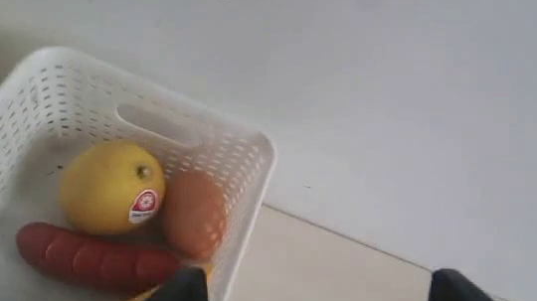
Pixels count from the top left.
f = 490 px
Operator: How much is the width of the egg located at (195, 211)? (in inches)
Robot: 1.5 inches
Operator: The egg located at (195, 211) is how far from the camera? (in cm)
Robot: 30.9 centimeters
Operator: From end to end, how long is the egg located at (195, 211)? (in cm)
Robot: 5.9 centimeters
